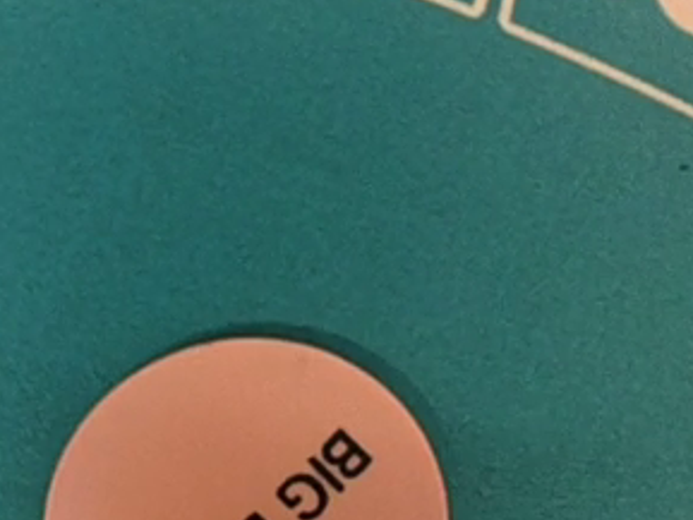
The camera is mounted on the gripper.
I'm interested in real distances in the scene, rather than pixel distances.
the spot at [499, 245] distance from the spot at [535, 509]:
3.5 centimetres
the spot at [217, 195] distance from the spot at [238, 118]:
1.0 centimetres
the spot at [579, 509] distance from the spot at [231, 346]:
5.2 centimetres
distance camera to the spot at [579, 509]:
10.6 centimetres
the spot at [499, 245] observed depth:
10.6 centimetres
